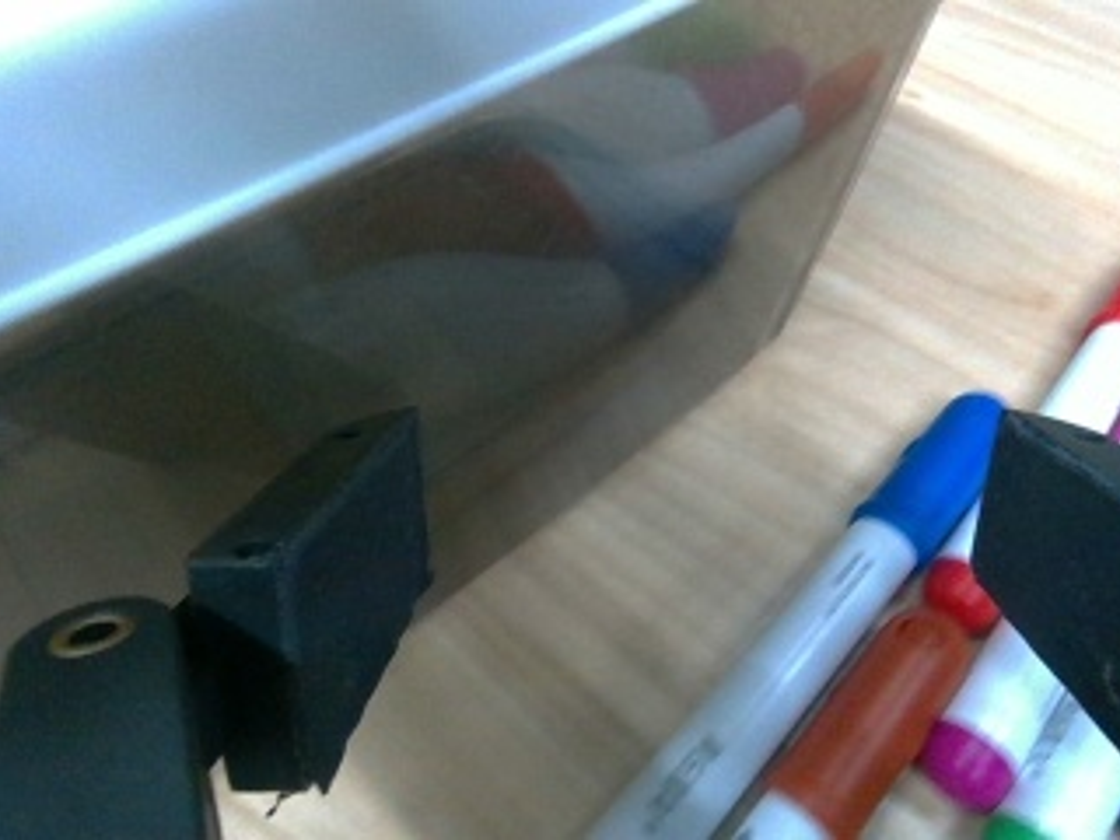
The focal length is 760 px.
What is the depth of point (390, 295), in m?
0.081
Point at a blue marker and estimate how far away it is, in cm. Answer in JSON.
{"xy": [680, 796], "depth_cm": 12.3}
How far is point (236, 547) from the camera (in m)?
0.063
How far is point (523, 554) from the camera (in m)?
0.160
